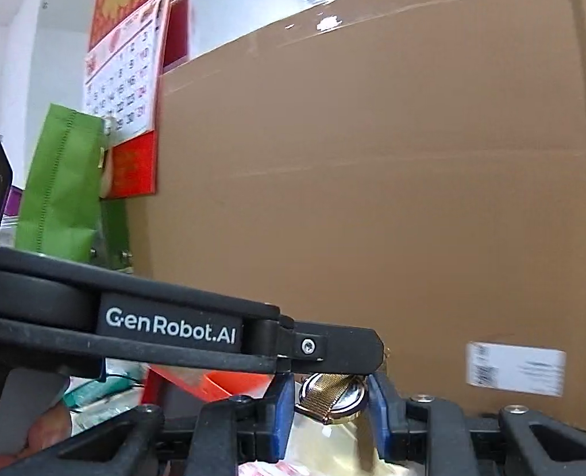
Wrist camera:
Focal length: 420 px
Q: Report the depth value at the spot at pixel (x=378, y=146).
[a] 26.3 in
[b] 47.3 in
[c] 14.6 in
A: c
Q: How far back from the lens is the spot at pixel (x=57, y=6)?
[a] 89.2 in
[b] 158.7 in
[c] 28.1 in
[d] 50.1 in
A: d
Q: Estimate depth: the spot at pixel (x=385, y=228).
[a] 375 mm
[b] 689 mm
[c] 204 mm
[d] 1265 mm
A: a
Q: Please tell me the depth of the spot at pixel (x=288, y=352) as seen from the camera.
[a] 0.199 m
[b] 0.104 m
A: b
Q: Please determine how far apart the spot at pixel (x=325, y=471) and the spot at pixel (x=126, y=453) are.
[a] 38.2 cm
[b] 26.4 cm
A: b
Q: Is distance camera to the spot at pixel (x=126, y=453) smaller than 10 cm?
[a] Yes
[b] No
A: a
